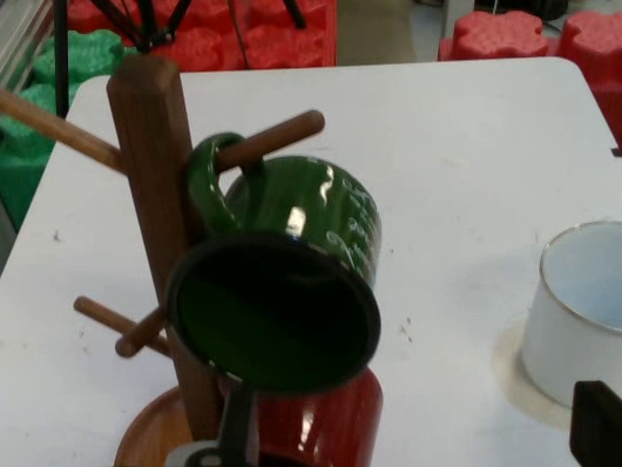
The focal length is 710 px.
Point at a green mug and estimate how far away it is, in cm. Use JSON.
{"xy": [292, 282], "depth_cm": 36.1}
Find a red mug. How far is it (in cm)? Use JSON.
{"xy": [316, 428], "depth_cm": 37.3}
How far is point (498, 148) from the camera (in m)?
0.738
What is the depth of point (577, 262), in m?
0.520
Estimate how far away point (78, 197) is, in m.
0.722
